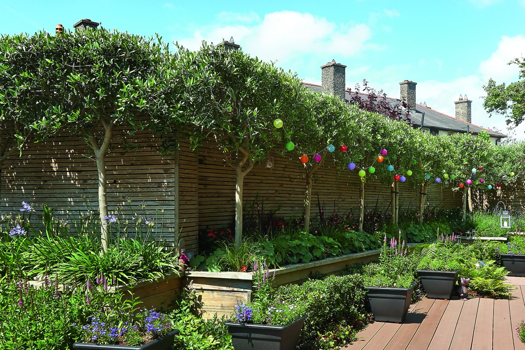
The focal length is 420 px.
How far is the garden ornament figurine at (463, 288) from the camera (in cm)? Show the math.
Endpoints: (464, 277), (461, 299)
Physical size ≈ 34.4 cm
Size in pixels = √((464 - 461)² + (299 - 277)²) = 22 px
Depth = focal length × physical size / size in pixels = 420 × 34.4 / 22 = 656.7 cm
